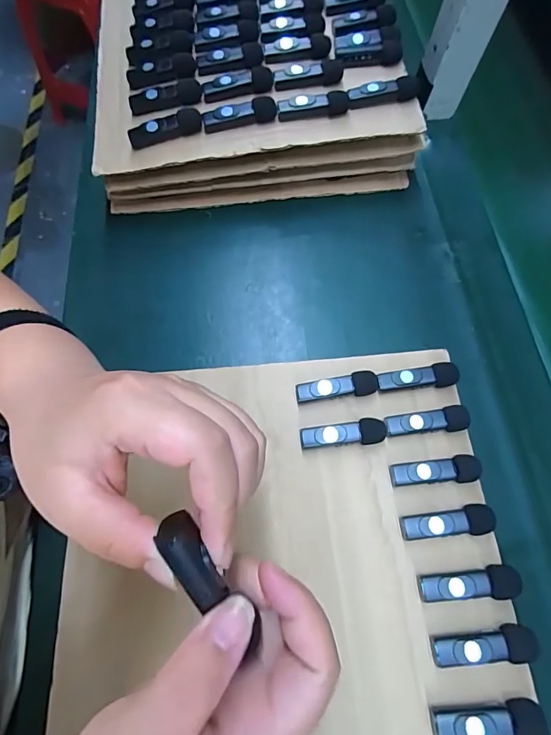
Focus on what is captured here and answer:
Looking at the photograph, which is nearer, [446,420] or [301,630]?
[301,630]

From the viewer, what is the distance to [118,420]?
15.9 centimetres

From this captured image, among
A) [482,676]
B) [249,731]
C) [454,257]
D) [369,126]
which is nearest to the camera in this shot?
[249,731]

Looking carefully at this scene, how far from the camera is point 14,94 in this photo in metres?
1.37

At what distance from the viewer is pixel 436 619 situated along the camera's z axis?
28.7 centimetres

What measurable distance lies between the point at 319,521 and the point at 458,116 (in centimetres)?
43.7

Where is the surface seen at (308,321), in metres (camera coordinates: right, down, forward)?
(0.030, -0.043, 0.352)

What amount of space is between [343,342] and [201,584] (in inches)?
8.96

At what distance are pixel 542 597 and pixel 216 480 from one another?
10.57 inches

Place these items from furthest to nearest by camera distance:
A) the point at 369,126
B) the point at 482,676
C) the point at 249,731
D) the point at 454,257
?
1. the point at 454,257
2. the point at 369,126
3. the point at 482,676
4. the point at 249,731

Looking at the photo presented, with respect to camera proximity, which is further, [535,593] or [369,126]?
[369,126]

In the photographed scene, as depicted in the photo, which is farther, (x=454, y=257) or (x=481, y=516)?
(x=454, y=257)

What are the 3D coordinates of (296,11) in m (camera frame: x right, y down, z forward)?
(0.021, -0.357, 0.366)

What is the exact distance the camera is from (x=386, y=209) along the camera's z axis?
0.39 metres

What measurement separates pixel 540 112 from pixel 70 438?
0.78m

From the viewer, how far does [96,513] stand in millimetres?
166

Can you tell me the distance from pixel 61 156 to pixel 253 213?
3.969 feet

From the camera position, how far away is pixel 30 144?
130.9 cm

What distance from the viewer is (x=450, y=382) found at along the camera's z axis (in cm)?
32.1

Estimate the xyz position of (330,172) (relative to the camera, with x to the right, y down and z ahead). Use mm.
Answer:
(54, -191, 371)

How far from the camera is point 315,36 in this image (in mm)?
355

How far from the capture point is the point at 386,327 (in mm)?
349

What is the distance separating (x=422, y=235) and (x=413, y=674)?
341 millimetres
